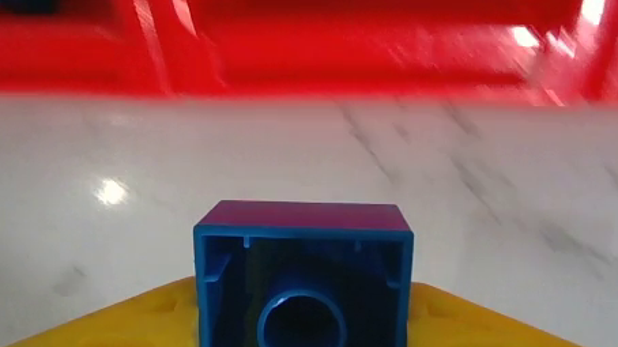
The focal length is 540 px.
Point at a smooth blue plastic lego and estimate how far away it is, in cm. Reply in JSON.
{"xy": [304, 283], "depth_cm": 8.0}
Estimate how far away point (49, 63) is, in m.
0.170
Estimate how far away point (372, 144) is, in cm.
18.6
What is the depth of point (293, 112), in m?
0.193
